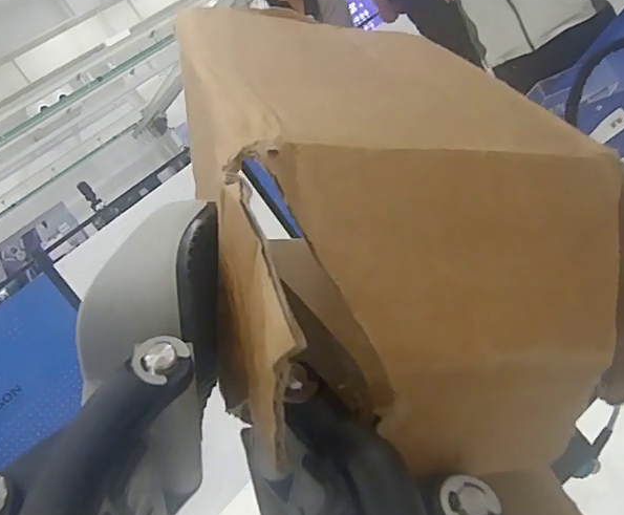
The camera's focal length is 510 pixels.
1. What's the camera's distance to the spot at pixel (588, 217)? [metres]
0.1 m
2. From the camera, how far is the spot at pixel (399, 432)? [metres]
0.1 m
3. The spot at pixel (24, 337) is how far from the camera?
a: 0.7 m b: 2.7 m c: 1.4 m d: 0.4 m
b
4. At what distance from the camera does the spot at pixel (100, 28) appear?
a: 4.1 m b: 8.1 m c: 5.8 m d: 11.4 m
c
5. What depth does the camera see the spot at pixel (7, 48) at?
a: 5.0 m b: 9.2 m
a
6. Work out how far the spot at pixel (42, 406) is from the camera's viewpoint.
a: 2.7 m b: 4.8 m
a
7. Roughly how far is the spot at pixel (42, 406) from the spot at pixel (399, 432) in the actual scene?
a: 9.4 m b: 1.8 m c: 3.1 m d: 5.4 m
c
